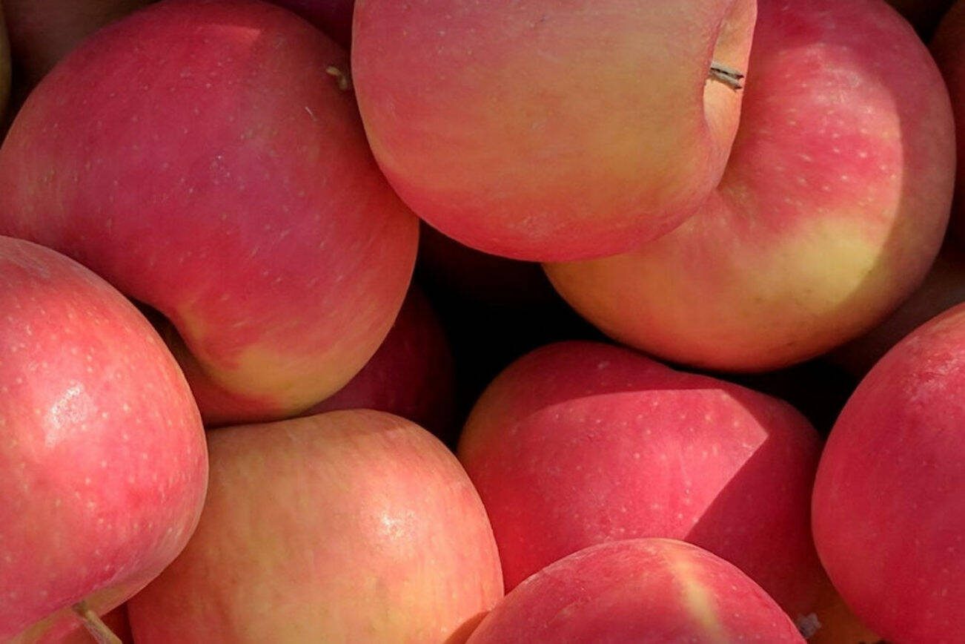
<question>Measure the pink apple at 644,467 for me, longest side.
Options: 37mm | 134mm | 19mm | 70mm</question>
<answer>70mm</answer>
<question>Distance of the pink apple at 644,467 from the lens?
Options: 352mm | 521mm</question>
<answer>352mm</answer>
